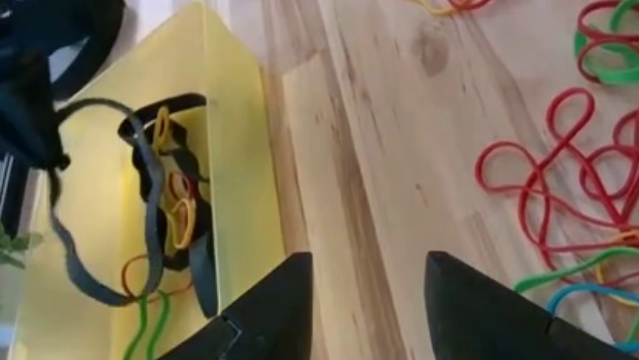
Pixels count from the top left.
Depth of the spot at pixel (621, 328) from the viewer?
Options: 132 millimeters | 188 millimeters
188 millimeters
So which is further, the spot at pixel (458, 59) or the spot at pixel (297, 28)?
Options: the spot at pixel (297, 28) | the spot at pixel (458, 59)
the spot at pixel (297, 28)
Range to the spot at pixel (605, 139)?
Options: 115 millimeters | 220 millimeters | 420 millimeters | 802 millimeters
220 millimeters
